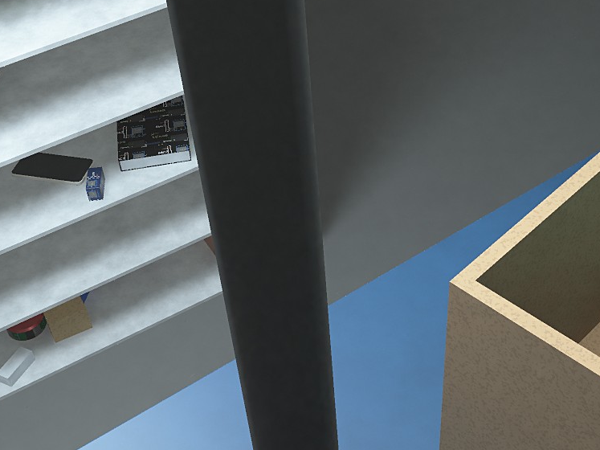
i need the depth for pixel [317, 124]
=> Looks like 2.54 meters.
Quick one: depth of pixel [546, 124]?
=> 2.47 meters from the camera.
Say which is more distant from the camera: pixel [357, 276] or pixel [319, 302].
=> Pixel [357, 276], I'd say.
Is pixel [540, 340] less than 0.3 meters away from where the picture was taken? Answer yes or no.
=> No
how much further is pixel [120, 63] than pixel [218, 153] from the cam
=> That's about 1.49 meters.
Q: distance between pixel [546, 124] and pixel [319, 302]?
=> Looks like 2.18 meters.
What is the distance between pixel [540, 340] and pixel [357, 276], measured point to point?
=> roughly 1.56 meters
